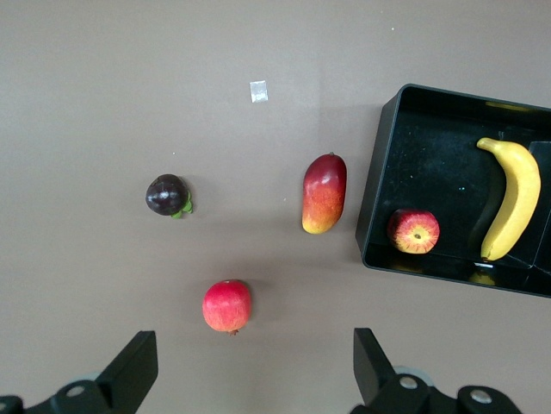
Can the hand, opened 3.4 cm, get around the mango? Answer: No
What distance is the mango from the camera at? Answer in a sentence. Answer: The mango sits 47.4 cm from the camera.
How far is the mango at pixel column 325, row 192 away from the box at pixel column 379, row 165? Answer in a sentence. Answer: As the crow flies, the mango to the box is 8.1 cm.
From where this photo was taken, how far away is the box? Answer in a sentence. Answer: From the lens, the box is about 44.8 cm away.
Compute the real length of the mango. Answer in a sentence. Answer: End to end, the mango spans about 11.5 cm.
